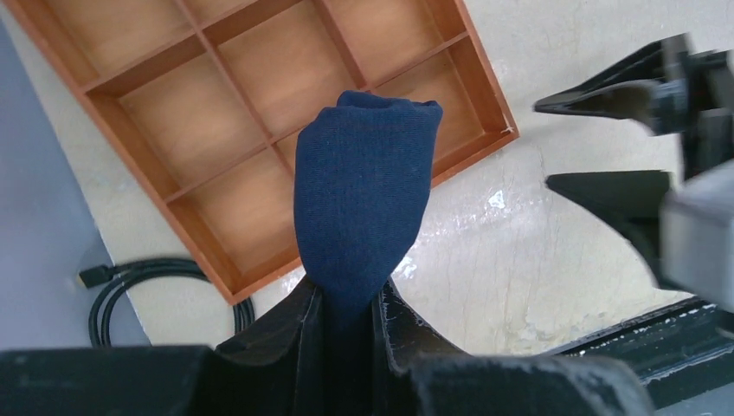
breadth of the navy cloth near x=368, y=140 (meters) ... 0.036
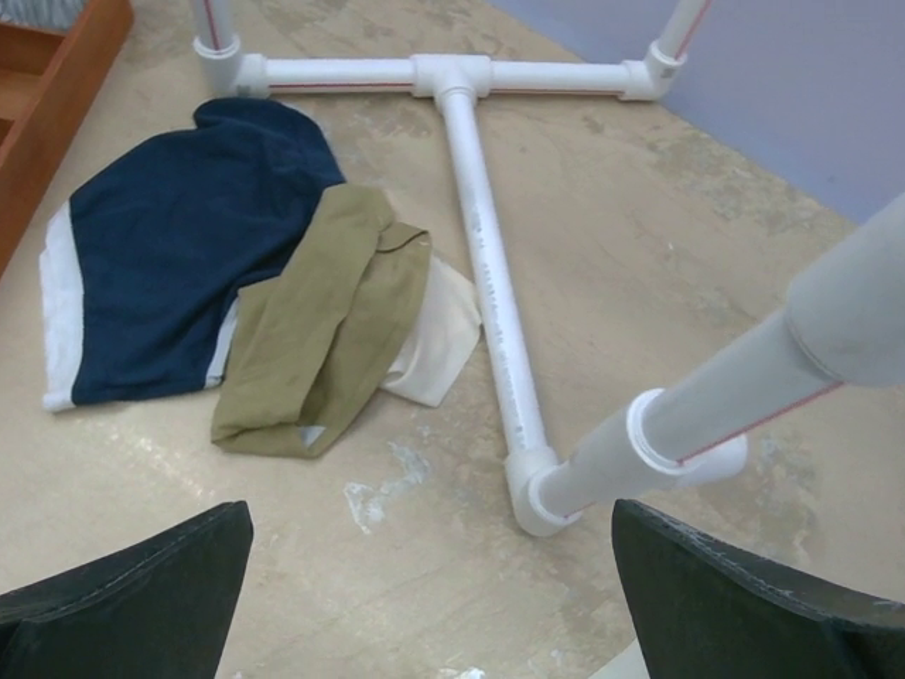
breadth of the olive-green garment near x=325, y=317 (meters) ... 0.108
